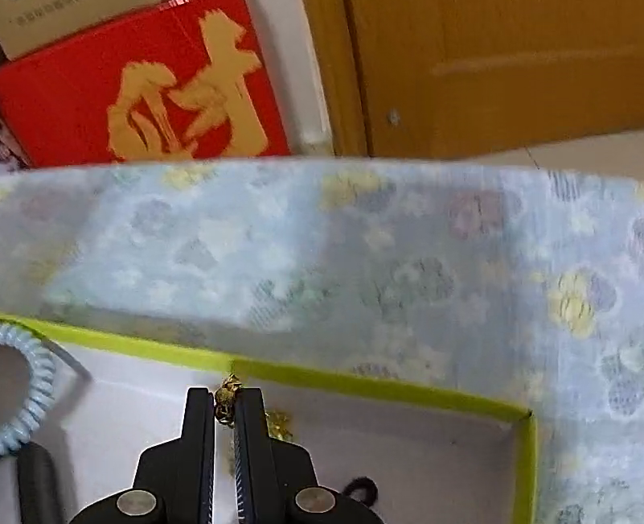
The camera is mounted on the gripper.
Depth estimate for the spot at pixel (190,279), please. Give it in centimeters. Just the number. 21.3
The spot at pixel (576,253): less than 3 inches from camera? no
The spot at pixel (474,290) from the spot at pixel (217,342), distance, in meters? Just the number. 0.104
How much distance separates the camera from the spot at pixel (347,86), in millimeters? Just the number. 860
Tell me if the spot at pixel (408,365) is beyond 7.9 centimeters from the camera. yes
